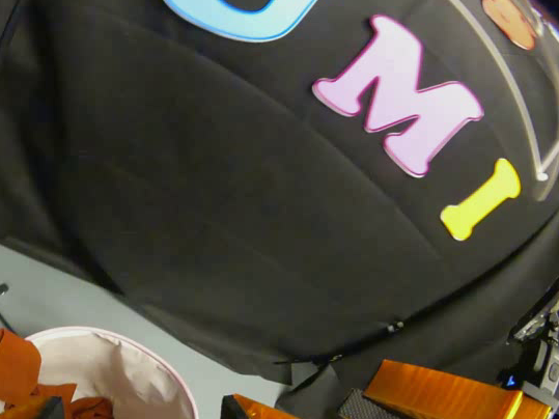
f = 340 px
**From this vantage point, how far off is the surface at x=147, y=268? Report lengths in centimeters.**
93.7 centimeters.

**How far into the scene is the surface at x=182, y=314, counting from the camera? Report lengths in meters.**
1.066 meters.

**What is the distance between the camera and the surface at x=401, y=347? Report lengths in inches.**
40.9 inches.

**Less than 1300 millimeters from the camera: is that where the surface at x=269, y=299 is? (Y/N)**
Y.

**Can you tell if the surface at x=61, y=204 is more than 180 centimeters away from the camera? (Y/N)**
N.

